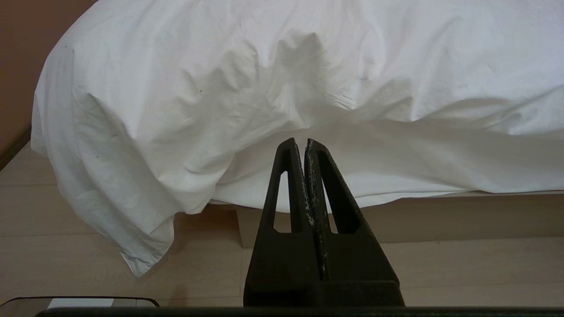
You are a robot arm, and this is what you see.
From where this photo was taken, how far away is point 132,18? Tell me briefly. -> I'd say 0.380 m.
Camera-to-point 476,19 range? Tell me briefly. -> About 0.342 m.
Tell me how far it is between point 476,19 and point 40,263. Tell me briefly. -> 1.072 m or so.
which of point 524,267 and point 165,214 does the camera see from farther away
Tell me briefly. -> It's point 524,267.
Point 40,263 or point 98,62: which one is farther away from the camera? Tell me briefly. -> I'd go with point 40,263.
